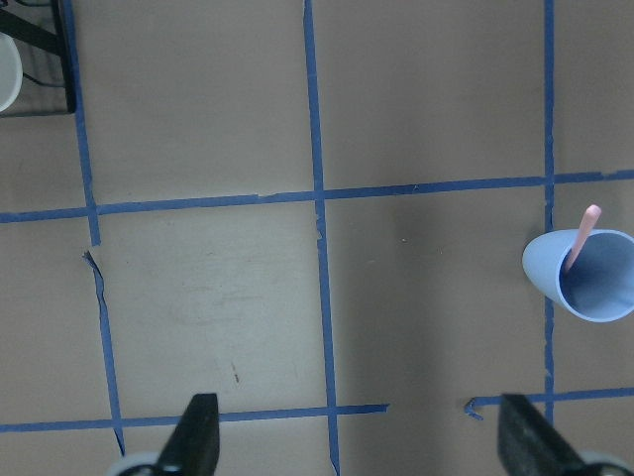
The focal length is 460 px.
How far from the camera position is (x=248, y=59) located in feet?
1.52

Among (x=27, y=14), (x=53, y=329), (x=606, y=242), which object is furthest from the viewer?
(x=53, y=329)

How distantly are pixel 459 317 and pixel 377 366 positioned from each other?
0.10 m

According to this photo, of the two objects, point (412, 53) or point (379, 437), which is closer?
point (412, 53)

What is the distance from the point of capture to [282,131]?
47.3 centimetres

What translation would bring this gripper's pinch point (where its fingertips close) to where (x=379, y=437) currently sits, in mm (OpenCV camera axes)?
(55, 163, 352)

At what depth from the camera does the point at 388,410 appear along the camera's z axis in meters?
0.51

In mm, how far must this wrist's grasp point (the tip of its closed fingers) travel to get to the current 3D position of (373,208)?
338

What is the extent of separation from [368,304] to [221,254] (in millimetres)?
166

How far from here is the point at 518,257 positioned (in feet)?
1.60

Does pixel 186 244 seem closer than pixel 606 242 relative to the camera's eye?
No

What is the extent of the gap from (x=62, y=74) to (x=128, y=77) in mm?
64

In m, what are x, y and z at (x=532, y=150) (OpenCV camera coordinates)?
(0.220, -0.093, 0.475)

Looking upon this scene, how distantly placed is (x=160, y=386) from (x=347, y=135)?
0.34 m

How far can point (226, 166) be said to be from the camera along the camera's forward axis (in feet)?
1.57

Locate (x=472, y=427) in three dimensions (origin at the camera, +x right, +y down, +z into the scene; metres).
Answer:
(0.169, 0.209, 0.511)

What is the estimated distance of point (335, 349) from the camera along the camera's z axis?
0.50m

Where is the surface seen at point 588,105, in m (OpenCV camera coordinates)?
(0.276, -0.137, 0.469)

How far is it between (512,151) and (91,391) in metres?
0.52

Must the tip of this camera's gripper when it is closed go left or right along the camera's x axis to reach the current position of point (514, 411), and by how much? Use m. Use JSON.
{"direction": "right", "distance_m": 0.045}

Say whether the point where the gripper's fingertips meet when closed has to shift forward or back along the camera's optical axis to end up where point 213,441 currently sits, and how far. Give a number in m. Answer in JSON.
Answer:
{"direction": "back", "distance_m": 0.021}

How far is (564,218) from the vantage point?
19.03 inches

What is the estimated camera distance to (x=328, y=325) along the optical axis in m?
0.50

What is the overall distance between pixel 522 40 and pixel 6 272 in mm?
590

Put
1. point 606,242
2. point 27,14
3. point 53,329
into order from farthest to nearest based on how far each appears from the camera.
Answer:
1. point 53,329
2. point 27,14
3. point 606,242

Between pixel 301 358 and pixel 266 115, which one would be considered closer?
pixel 266 115

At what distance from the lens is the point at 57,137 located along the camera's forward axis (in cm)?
47.4
